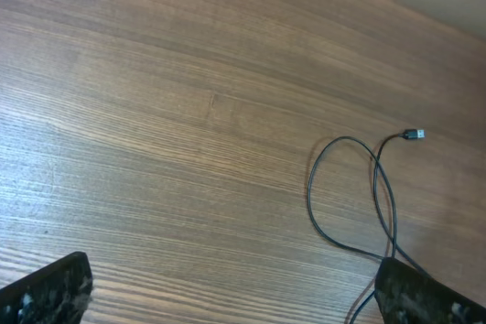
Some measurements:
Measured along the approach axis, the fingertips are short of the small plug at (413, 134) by 34.7 centimetres.
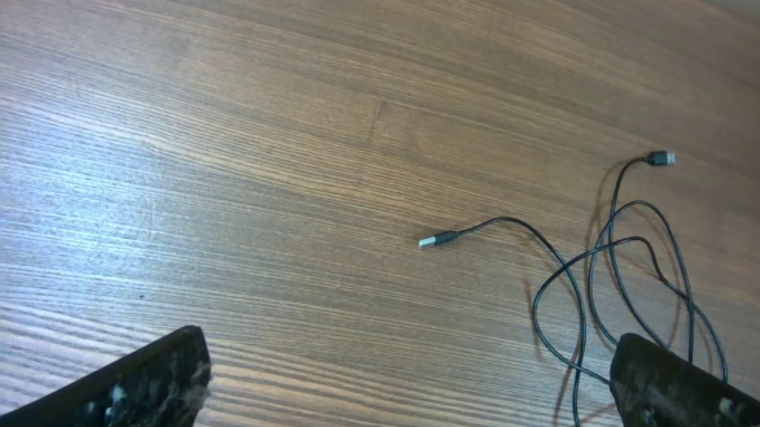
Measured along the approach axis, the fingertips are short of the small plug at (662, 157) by 34.8 centimetres.
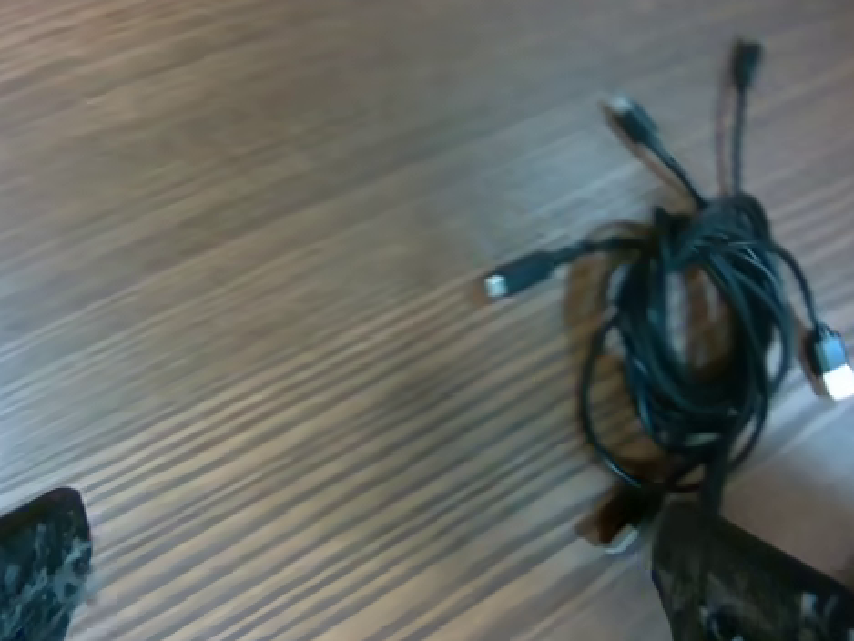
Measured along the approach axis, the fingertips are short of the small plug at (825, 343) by 17.6 centimetres.
